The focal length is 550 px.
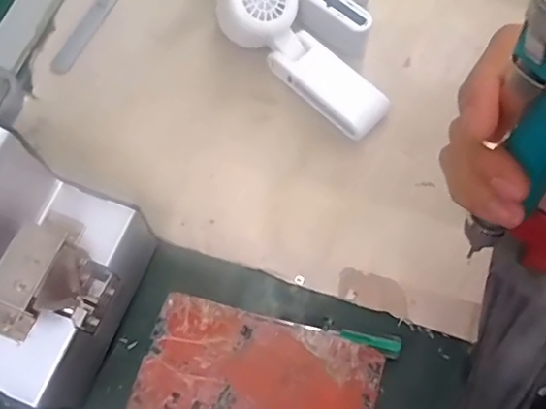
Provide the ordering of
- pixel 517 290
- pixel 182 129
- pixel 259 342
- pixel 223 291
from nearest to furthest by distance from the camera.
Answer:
pixel 259 342
pixel 223 291
pixel 182 129
pixel 517 290

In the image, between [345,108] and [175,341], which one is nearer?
[175,341]

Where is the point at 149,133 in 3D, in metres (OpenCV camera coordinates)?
(-0.098, -0.057, 0.440)

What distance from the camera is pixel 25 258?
304 mm

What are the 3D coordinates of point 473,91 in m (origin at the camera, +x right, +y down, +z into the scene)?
(0.084, -0.047, 0.228)

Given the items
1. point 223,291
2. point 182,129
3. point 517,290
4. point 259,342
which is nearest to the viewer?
point 259,342

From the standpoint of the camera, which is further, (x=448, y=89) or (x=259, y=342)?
(x=448, y=89)

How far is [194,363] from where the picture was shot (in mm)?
344

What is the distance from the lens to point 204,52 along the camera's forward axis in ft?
1.533

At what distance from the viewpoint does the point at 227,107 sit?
0.450m

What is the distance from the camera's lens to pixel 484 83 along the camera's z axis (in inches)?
8.89

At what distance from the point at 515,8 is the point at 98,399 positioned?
1.516 feet

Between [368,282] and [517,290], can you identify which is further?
[517,290]

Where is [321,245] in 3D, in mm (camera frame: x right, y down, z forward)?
(36, 31, 411)

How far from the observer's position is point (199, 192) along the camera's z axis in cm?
42.0

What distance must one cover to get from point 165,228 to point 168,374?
0.368 feet

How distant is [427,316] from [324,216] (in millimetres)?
103

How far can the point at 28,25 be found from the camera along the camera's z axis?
18.65 inches

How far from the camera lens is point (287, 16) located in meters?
0.427

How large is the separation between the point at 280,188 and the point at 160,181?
0.092 m

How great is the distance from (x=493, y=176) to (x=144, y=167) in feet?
0.890

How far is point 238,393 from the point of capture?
13.32 inches

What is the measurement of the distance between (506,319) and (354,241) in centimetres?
21.8
